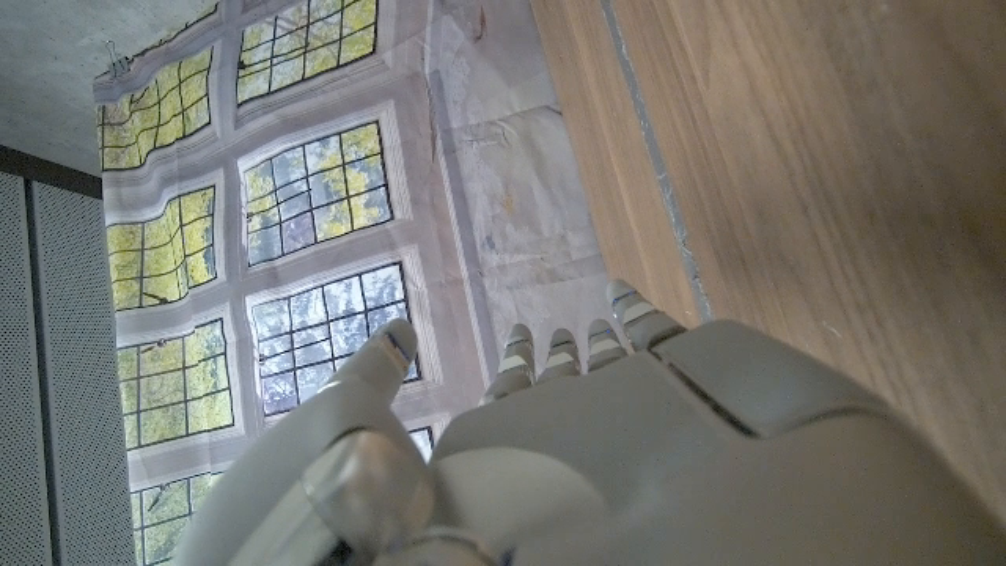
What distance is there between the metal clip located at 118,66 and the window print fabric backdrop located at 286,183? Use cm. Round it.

58 cm

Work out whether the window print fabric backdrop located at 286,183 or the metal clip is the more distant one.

the metal clip

